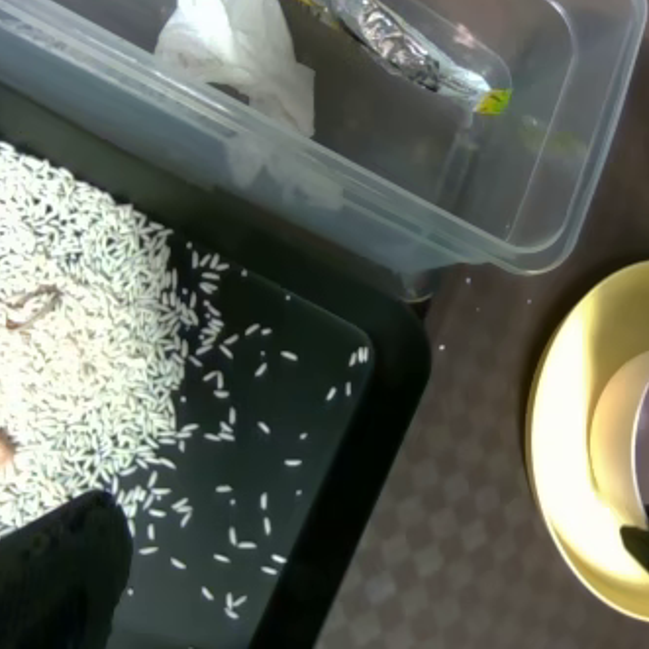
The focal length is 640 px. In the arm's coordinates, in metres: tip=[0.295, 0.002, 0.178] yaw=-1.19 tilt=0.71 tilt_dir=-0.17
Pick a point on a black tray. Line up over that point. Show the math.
Black tray: pixel (338, 316)
Where the gripper would land: (223, 432)
Offset right in the picture: about 0.047 m
Offset up in the picture: about 0.050 m
Picture right, in the arm's axes = (cos(yaw), sin(yaw)) = (cos(-1.19), sin(-1.19)) = (0.372, -0.928)
Picture up, in the arm's axes = (-sin(yaw), cos(yaw)) = (0.928, 0.372)
Move = offset right * picture right + offset up * picture up = 0.047 * (0.372, -0.928) + 0.050 * (0.928, 0.372) = (0.064, -0.025) m
New position = tip + move = (0.295, 0.002) + (0.064, -0.025) = (0.359, -0.023) m
Length of the move = sqrt(0.064^2 + (-0.025)^2) = 0.069 m
Already lined up (within 0.02 m)? 0.069 >= 0.02, so no
